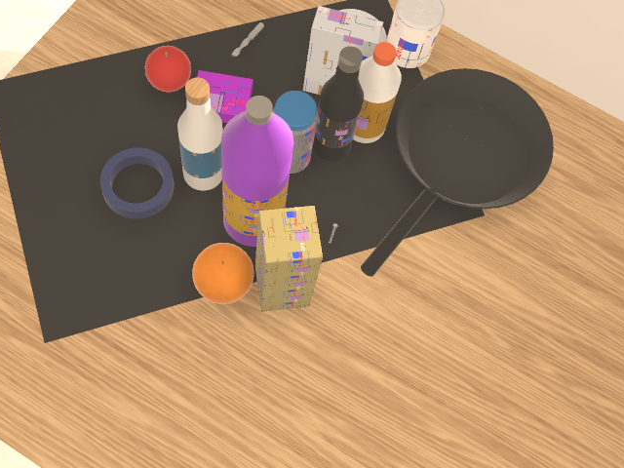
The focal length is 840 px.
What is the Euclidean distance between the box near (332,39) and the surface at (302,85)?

0.15 m

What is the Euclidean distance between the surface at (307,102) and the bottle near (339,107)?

0.04 m

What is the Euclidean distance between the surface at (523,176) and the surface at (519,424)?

0.38 m

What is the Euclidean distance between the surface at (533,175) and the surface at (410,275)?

0.25 m

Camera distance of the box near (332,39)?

1.19 m

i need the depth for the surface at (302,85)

1.33 m

